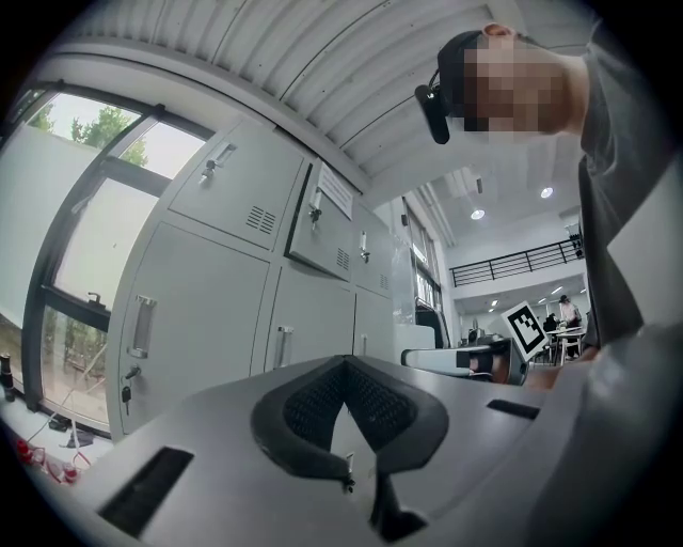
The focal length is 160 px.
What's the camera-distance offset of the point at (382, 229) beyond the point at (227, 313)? 57.4 cm
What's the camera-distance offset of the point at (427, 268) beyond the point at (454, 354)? 362.9 cm
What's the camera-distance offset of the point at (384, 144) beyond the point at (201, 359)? 108.2 cm
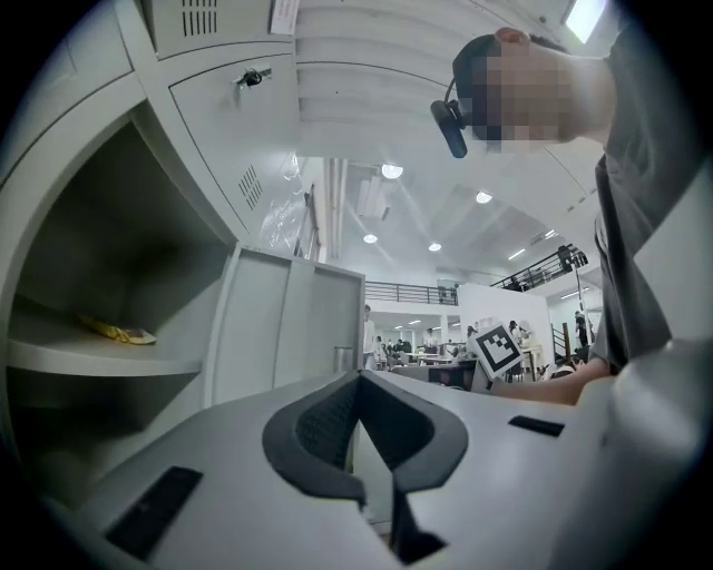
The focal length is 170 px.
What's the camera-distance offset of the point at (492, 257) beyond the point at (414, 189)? 152.5 cm
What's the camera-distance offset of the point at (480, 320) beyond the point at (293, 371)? 525.4 cm
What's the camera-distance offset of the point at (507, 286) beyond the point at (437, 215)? 114.9 cm
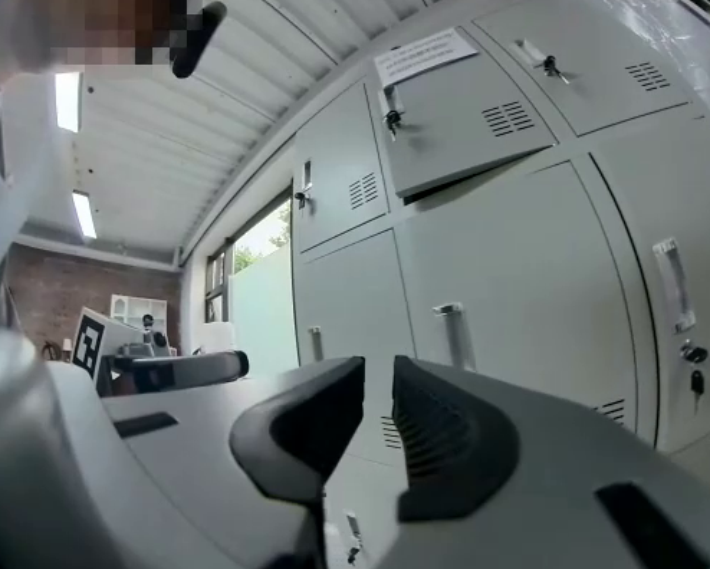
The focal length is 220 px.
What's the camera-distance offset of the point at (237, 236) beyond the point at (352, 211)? 241.3 cm
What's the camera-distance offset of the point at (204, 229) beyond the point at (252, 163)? 104.4 cm
